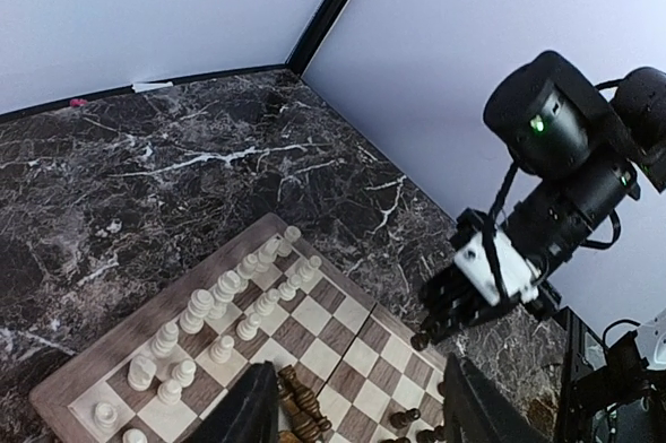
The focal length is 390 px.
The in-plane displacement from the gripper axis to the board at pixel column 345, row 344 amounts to 0.9 centimetres left and 18.2 centimetres down.
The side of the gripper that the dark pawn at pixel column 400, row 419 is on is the right.
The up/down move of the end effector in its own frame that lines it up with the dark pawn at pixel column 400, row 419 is 21.6 centimetres down.
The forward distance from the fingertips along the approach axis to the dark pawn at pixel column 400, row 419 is 11.0 centimetres.
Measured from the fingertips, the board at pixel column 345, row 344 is 25.0 centimetres away.
